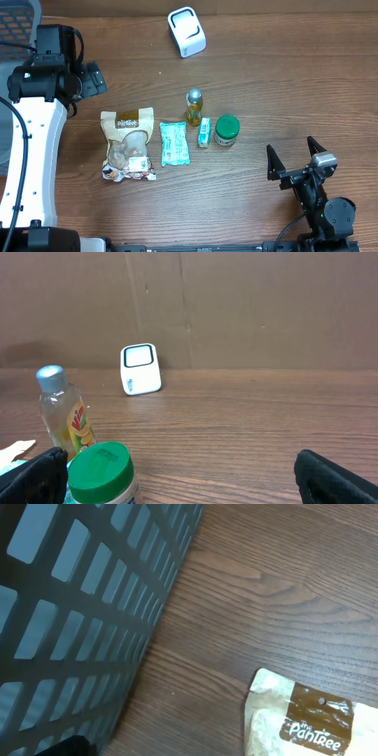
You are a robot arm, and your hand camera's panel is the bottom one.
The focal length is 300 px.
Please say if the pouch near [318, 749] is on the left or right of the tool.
right
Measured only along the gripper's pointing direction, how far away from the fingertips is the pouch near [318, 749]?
6 inches
